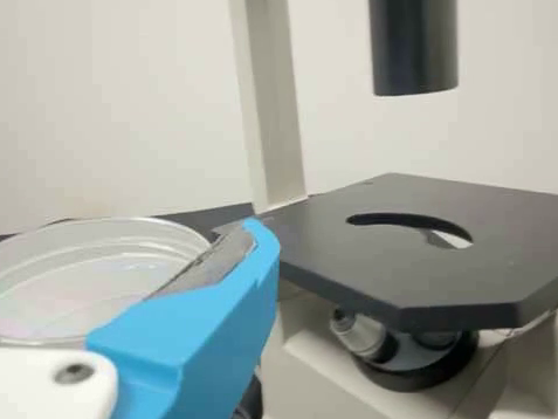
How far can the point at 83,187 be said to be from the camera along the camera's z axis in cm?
109.1

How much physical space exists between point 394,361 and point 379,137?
77.7cm

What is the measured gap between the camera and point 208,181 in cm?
109.5

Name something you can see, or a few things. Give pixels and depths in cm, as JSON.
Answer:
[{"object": "dark tube", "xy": [413, 12], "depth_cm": 25.7}]

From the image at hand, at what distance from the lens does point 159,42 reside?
3.287 ft

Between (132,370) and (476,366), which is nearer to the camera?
(132,370)

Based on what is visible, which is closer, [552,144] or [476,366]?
[476,366]

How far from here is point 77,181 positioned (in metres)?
1.086

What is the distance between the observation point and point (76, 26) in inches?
38.93

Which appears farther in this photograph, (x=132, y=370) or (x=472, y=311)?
(x=472, y=311)

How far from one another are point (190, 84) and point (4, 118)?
39.3 centimetres

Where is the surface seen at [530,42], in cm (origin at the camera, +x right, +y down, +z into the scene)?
(45.7, -30.5, 94.1)

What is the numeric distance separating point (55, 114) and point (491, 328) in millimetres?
1022

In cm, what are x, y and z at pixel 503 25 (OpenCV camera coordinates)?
(40.6, -33.5, 93.2)

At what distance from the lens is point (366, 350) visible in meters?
0.293

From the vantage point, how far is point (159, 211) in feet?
3.654

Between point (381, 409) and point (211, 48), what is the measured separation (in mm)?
857

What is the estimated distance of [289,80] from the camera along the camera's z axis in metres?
0.394
